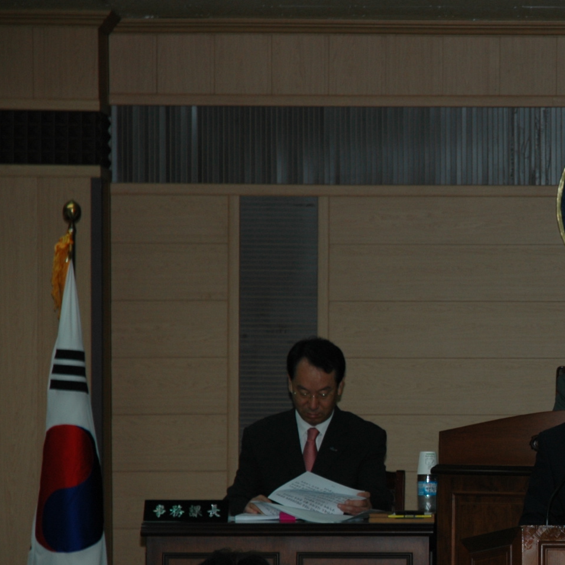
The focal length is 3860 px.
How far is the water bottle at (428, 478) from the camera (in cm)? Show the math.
Edge pixels: (427, 450), (427, 514)
True size: about 20.7 cm
Apparent size = 514 - 450 = 64 px
Distance from the camera = focal length * true size / apparent size = 3860 * 20.7 / 64 = 1248.5 cm
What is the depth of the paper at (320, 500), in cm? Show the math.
Edge pixels: (275, 489), (351, 517)
True size: about 25.6 cm
Apparent size = sqrt((351 - 275)^2 + (517 - 489)^2) = 81 px
Distance from the camera = focal length * true size / apparent size = 3860 * 25.6 / 81 = 1220.0 cm
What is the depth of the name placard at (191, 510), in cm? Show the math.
Edge pixels: (144, 510), (228, 510)
True size: about 27.4 cm
Apparent size = 228 - 144 = 84 px
Distance from the camera = focal length * true size / apparent size = 3860 * 27.4 / 84 = 1259.1 cm
